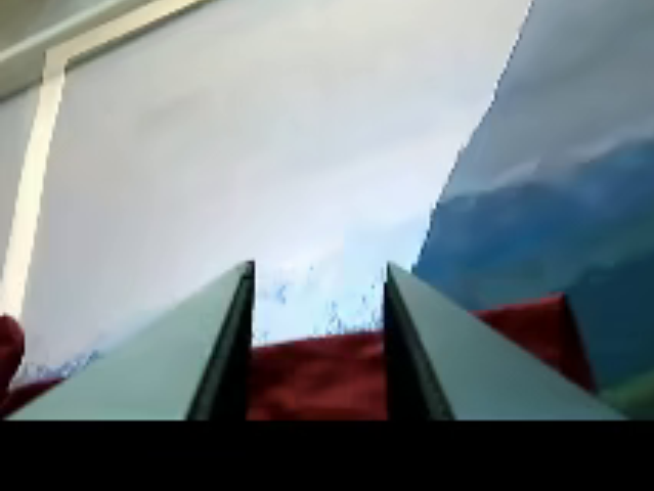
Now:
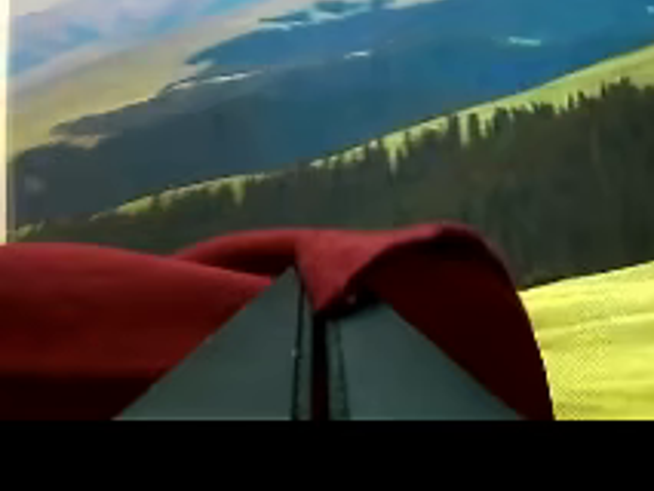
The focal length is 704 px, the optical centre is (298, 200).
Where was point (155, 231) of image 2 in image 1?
out of view
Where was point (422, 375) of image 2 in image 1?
on the gripper
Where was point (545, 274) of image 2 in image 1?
out of view
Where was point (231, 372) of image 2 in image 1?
on the gripper
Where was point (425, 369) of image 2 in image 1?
on the gripper
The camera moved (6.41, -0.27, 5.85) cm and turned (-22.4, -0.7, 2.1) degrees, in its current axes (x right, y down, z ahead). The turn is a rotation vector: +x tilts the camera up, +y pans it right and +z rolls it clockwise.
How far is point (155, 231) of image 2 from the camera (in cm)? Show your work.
Match in image 1: out of view, so can't triangulate
Depth: about 44.3 cm
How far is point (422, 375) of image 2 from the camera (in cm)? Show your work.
Match in image 1: it moves with the camera, so can't triangulate
Depth: about 10.9 cm
